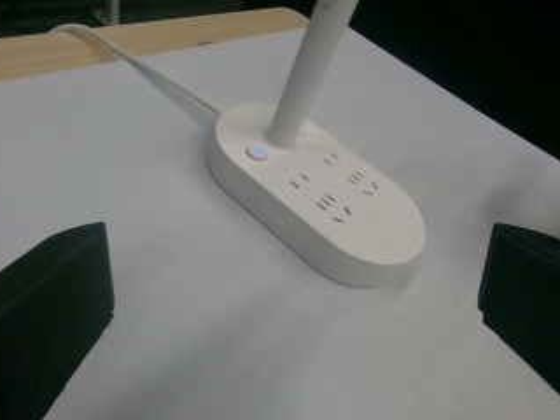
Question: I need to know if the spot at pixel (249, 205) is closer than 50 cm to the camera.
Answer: Yep

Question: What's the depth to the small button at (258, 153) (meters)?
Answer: About 0.272 m from the camera.

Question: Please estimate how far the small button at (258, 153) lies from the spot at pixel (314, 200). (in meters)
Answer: My estimate is 0.053 m.

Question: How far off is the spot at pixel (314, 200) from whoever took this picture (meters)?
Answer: Roughly 0.261 m from the viewpoint.

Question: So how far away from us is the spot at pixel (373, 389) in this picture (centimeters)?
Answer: Estimated at 21.7 cm.

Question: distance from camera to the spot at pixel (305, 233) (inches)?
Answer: 9.8 in.

